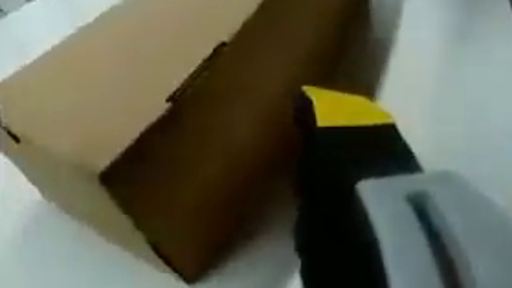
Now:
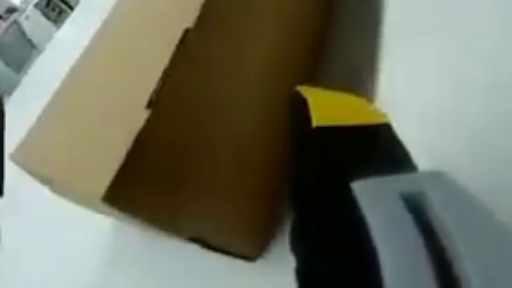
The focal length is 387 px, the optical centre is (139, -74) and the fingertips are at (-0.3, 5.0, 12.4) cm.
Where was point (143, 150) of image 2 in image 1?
[149, 142]
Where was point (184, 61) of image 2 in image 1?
[210, 70]
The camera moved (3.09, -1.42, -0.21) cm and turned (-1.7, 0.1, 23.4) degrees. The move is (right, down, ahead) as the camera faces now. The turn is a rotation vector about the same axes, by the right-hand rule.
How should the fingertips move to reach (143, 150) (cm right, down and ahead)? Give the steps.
Same point in image 1: (149, 142)
Lens distortion: too large to triangulate
Depth by eye ≈ 12.9 cm
Right of the camera ≈ 0.2 cm
Down from the camera ≈ 8.5 cm
Offset = (right, down, depth) - fingertips = (0.2, 8.5, 12.9) - (-0.3, 5.0, 12.4) = (0.5, 3.5, 0.5) cm
Between the fingers? no
